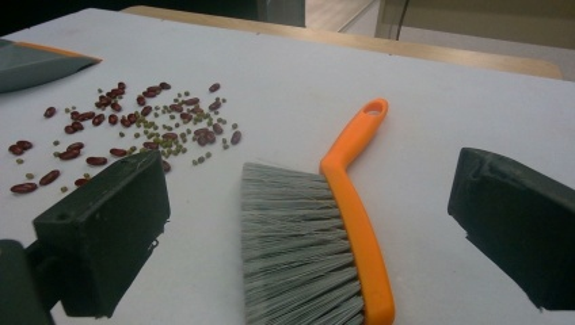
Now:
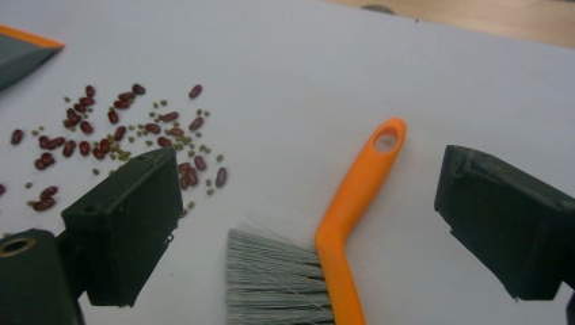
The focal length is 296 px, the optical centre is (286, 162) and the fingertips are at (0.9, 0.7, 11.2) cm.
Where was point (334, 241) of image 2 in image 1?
[338, 167]
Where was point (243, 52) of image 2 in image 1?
[255, 66]
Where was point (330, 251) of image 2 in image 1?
[335, 173]
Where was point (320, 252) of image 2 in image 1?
[326, 174]
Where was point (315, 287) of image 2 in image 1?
[323, 195]
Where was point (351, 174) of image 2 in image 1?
[349, 128]
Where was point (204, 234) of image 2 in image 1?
[219, 174]
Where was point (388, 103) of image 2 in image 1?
[373, 96]
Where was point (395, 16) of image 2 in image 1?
[374, 52]
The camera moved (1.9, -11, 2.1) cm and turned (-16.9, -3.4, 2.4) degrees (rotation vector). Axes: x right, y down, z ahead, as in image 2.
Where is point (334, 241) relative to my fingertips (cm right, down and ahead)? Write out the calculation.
Same point in image 1: (338, 167)
Lens distortion: small
Corrected for the turn = (338, 167) rotated by (16.9, 3.4, -2.4) degrees = (357, 74)
Shift in y = 74 - 241 = -167 px
Pixels from centre = 74 - 162 = -88 px
Depth = (focal length · move down - pixels from centre · move ahead) / shift = (296 · (-11) - (-88) · 2.1) / (-167) = (-3256 - (-184.8)) / (-167) = -3071.2 / (-167) = 18.4 cm
Right of the camera = (x - centre x) · depth / focal length = (334 - 286) · 18.4 / 296 = 3.0 cm
Down from the camera = (y - centre y) · depth / focal length = (241 - 162) · 18.4 / 296 = 4.9 cm
Offset = (right, down, depth) - fingertips = (3.0, 4.9, 18.4) - (0.9, 0.7, 11.2) = (2.1, 4.2, 7.2) cm
Would closing now pinch that exact spot? no
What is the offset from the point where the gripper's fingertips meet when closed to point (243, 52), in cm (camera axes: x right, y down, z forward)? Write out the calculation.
Same point in image 1: (255, 66)
Lens distortion: small
Corrected for the turn = (255, 66) rotated by (16.9, 3.4, -2.4) degrees = (263, -42)
Shift in y = -42 - 52 = -94 px
Pixels from centre = -42 - 162 = -204 px
Depth = (focal length · move down - pixels from centre · move ahead) / shift = (296 · (-11) - (-204) · 2.1) / (-94) = (-3256 - (-428.4)) / (-94) = -2827.6 / (-94) = 30.1 cm
Right of the camera ≈ -4.5 cm
Down from the camera ≈ -11.3 cm
Offset = (right, down, depth) - fingertips = (-4.5, -11.3, 30.1) - (0.9, 0.7, 11.2) = (-5.4, -12.0, 18.9) cm
Would closing now pinch that exact spot? no
